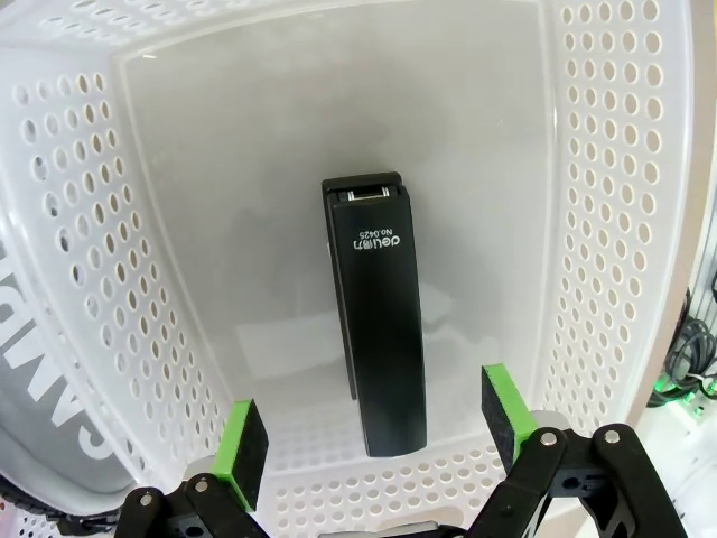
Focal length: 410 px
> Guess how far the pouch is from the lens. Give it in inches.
5.8
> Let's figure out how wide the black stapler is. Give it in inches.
1.2
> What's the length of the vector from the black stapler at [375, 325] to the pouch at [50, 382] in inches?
6.1
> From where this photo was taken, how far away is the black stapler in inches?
5.9
